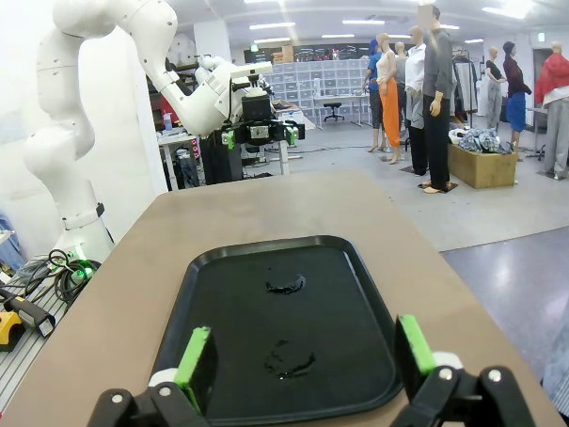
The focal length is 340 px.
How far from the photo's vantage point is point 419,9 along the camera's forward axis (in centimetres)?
261.1

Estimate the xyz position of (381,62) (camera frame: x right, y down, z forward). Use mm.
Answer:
(1294, -2001, 4142)

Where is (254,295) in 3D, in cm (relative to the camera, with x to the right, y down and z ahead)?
(-3.9, 10.6, 43.4)

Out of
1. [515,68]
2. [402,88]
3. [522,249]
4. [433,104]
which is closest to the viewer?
[522,249]

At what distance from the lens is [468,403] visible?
0.261ft

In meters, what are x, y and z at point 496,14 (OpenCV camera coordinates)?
(3.749, -3.507, 4.478)

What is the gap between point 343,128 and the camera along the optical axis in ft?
20.018

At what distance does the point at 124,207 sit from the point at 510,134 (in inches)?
209.06

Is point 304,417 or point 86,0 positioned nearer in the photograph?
point 304,417

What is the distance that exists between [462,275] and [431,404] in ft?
7.129

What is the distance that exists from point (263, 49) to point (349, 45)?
1512mm

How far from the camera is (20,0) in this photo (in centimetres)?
135.2

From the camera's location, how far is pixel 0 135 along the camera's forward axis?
5.556 ft

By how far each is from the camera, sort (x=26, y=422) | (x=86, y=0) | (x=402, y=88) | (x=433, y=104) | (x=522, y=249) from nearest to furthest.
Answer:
1. (x=26, y=422)
2. (x=86, y=0)
3. (x=522, y=249)
4. (x=433, y=104)
5. (x=402, y=88)

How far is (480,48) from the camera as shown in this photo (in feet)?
17.980

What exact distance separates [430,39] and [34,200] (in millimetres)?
3450

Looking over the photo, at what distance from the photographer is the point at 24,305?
60.2cm

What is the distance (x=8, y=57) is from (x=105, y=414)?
245.6cm

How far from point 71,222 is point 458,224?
104.84 inches

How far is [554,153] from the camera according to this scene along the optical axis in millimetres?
3180

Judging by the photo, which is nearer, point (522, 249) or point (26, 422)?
point (26, 422)

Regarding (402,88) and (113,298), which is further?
(402,88)

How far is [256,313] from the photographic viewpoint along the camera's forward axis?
0.400 metres
